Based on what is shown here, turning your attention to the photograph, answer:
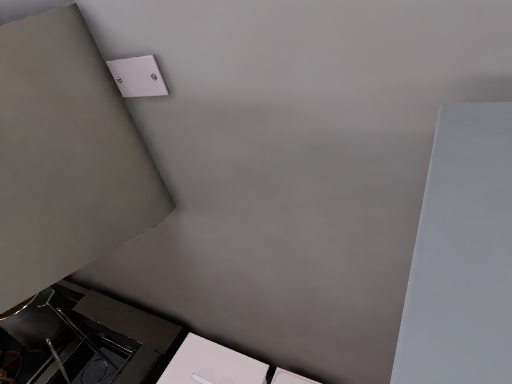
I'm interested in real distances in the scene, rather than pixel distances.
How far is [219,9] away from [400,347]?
44.5 centimetres

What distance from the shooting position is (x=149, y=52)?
0.542m

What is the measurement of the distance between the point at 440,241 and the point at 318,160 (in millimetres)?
339

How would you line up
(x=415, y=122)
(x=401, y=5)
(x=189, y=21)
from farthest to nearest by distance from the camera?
(x=189, y=21) > (x=415, y=122) > (x=401, y=5)

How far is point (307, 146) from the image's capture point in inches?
20.29

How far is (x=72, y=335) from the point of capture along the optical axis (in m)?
1.525

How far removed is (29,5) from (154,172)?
377 mm

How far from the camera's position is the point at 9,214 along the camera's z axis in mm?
494

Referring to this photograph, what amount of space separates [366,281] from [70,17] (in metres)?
0.713

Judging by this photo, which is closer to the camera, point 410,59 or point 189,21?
point 410,59

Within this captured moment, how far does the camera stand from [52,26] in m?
0.518

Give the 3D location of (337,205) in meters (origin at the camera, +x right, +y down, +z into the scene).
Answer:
(0.140, 0.023, 0.564)

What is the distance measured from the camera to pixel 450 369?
140 mm

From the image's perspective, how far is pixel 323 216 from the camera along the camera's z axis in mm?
596

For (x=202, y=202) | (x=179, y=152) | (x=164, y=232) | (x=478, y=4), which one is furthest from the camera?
(x=164, y=232)

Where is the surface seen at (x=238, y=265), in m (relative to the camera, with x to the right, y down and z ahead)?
(-0.045, 0.190, 0.848)

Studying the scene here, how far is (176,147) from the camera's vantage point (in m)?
0.664

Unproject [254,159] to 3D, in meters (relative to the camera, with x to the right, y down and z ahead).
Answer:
(-0.003, -0.058, 0.585)

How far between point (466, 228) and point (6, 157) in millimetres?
576

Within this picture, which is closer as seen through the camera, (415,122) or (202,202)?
(415,122)

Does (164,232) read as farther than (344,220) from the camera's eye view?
Yes

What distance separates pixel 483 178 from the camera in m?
0.226

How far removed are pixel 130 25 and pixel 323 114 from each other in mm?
341
